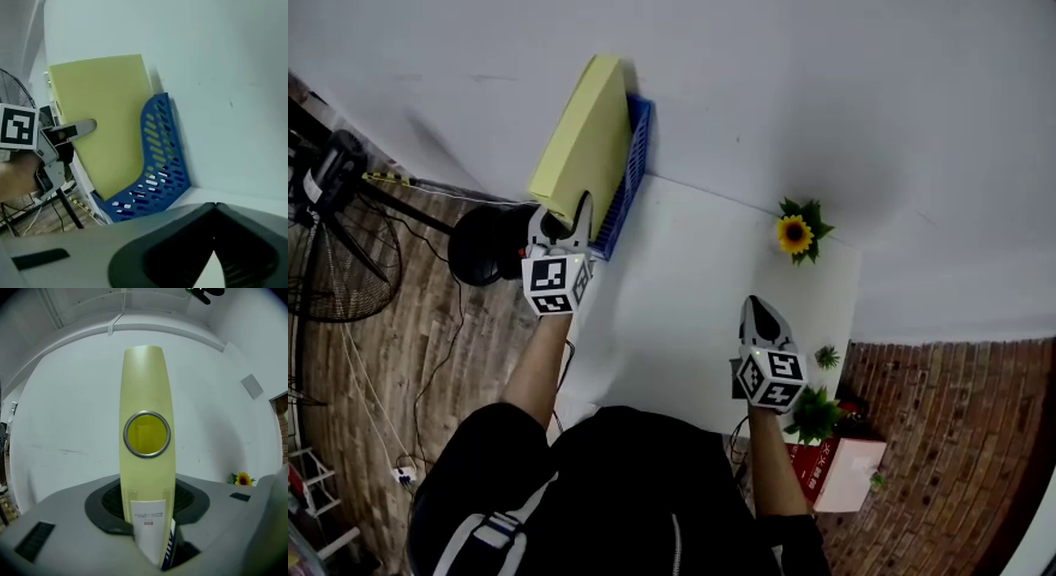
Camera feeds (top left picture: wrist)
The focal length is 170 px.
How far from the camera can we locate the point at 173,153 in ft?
1.523

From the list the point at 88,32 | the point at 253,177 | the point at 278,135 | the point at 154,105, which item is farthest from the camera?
the point at 88,32

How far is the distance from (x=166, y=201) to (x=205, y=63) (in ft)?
1.228

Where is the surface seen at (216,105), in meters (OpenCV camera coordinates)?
(0.163, -0.091, 0.354)

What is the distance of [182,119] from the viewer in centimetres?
44.6

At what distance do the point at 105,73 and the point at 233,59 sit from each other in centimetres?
28.6

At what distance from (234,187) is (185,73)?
33.1cm

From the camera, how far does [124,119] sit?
407mm

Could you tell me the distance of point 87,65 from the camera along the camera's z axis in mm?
353

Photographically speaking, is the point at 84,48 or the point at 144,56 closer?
the point at 144,56

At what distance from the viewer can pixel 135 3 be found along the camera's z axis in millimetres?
440

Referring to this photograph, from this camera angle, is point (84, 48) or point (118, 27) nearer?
point (118, 27)

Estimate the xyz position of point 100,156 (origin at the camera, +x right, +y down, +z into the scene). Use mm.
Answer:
(-94, 28, 386)

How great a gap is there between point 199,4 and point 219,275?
1.838 ft

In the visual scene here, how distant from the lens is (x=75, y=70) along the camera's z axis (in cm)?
34.2

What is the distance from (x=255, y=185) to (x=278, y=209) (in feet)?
0.268

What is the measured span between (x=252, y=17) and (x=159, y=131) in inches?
13.58

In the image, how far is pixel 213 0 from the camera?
0.265m

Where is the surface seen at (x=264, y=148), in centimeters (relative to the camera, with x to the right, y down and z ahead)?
(25.5, 1.7, 29.5)

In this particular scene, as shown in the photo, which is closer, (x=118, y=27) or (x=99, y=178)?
(x=99, y=178)

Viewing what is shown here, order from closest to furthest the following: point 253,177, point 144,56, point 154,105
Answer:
point 253,177
point 154,105
point 144,56

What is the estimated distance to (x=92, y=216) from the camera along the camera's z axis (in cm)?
196.9

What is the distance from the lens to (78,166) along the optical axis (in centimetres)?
151.5
